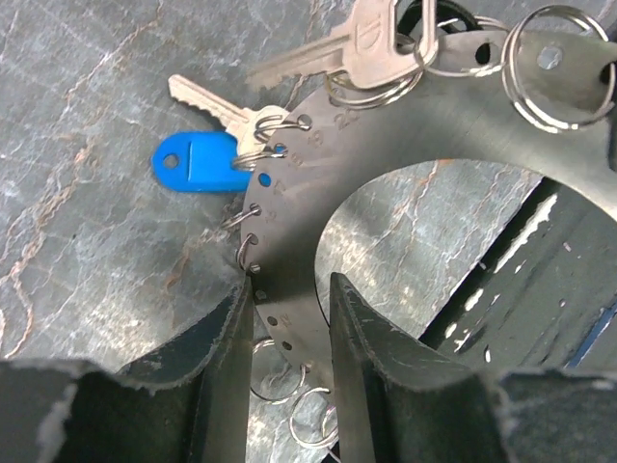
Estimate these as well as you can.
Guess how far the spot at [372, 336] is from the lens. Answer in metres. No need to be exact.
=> 0.09
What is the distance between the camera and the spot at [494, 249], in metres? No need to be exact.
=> 0.18
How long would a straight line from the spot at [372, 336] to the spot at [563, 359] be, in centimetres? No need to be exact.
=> 15
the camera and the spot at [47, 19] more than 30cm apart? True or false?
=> False.
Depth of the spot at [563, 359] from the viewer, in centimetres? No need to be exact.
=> 19
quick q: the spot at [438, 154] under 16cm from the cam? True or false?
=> True.
